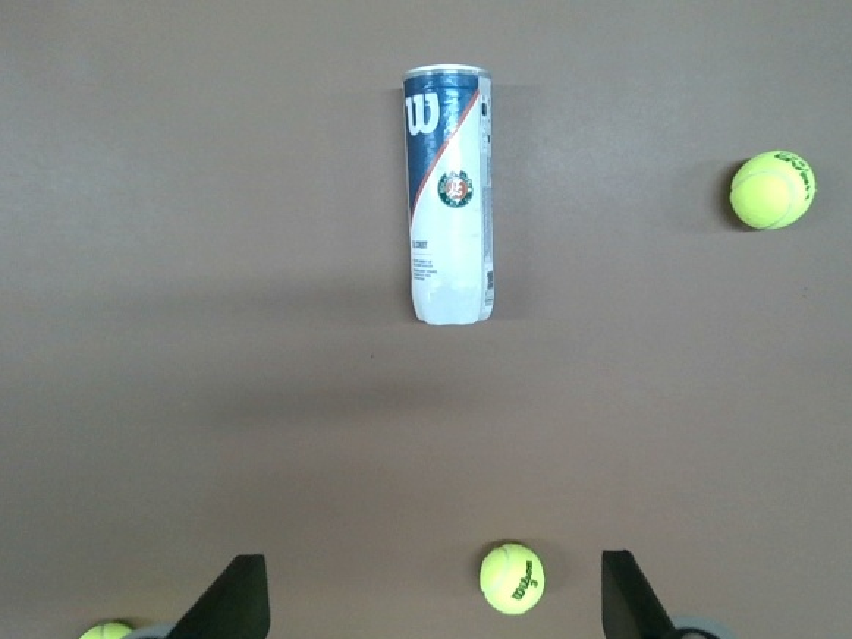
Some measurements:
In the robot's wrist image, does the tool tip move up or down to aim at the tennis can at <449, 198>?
Up
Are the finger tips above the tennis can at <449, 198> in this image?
No
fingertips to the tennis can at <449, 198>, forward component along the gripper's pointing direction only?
32.3 centimetres
